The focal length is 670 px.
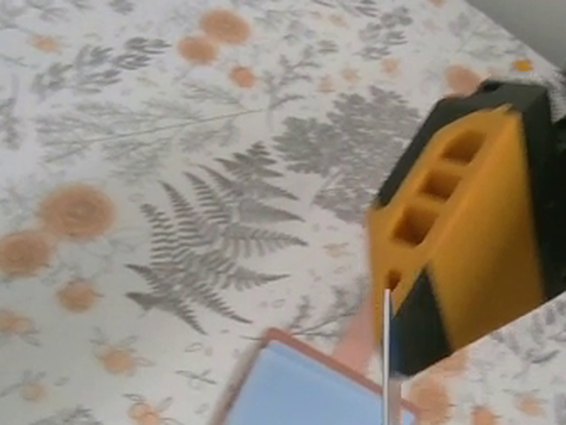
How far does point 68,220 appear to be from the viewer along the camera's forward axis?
40.6 cm

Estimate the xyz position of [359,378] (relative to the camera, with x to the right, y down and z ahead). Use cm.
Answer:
(4.5, 9.8, 38.8)

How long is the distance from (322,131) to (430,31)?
8.00 inches

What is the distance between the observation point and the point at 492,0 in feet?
2.526

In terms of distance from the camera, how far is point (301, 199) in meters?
0.465

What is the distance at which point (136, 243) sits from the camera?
1.341 feet

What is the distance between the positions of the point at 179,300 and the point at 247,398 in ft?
0.244

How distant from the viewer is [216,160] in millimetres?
465

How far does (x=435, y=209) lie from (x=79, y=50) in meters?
0.400

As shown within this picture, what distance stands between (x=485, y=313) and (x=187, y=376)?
24.3cm

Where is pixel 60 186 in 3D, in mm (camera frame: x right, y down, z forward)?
(-131, -15, 419)

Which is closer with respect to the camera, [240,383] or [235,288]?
[240,383]

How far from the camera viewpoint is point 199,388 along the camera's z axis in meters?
0.364

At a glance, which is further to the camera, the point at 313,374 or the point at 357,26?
the point at 357,26

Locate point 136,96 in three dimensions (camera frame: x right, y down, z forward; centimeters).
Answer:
(-9.8, -7.9, 48.0)

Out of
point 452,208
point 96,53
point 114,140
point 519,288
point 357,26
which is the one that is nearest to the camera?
point 452,208

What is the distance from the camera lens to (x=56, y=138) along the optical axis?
1.441 feet

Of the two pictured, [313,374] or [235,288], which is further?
[235,288]

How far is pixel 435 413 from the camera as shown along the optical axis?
15.40 inches

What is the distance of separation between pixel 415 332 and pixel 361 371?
26.8 cm

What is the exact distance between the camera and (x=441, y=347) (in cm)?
14.5

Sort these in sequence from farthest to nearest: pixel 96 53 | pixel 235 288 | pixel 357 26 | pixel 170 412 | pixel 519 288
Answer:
pixel 357 26
pixel 96 53
pixel 235 288
pixel 170 412
pixel 519 288

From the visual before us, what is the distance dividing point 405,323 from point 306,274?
294 mm
